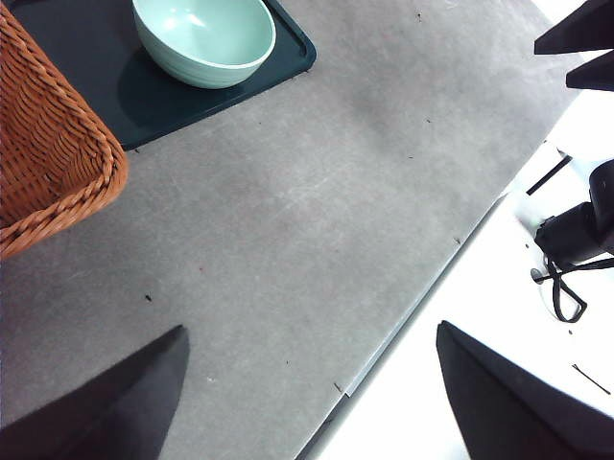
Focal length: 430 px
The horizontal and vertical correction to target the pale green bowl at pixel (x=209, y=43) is 4.0 in left and 3.6 in up.
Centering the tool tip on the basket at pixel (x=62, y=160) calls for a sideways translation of 6.6 in left.
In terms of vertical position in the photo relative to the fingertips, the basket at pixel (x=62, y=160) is further up.
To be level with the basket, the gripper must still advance 7.2 in.
